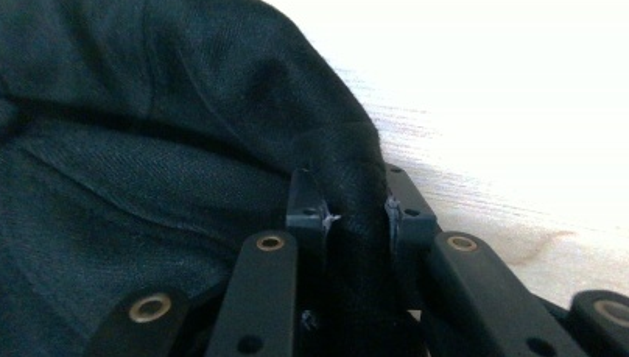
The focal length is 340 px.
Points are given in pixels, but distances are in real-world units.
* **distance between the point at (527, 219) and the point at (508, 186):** 0.012 meters
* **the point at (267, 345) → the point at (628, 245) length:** 0.115 meters
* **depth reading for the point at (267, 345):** 0.048 meters
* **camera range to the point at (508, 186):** 0.112 meters
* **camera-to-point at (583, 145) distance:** 0.109 meters
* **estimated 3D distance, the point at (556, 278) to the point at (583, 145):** 0.043 meters
